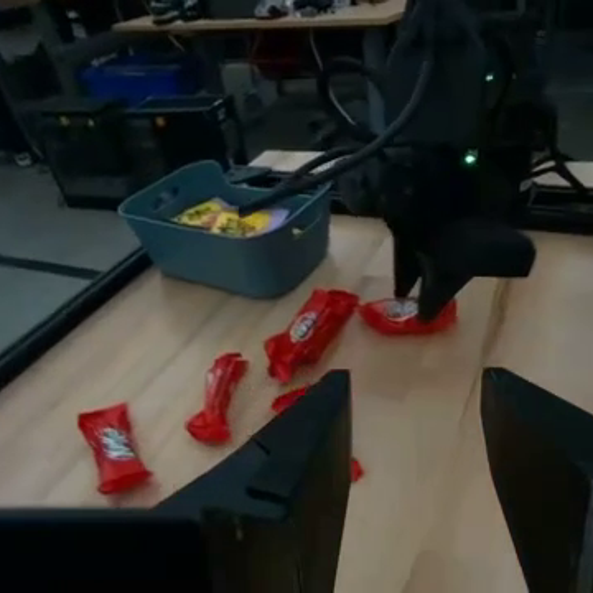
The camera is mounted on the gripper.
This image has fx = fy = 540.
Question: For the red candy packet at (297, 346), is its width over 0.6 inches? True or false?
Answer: true

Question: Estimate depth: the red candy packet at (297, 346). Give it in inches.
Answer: 17.0 inches or so.

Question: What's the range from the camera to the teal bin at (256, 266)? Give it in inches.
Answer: It's 19.4 inches away.

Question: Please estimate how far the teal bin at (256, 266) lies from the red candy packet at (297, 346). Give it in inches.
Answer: Roughly 4.0 inches in a straight line.

